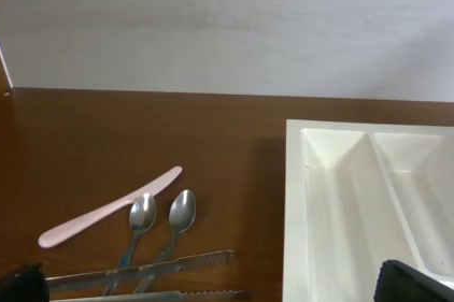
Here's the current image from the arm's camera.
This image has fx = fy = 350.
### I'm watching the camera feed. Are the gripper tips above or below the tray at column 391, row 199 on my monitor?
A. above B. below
B

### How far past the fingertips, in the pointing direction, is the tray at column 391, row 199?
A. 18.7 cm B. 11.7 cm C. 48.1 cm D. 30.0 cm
A

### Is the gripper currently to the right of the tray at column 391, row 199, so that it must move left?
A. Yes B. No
B

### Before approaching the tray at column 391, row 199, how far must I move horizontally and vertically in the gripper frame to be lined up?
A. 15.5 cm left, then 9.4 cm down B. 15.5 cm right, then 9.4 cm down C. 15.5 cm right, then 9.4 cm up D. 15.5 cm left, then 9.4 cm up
B

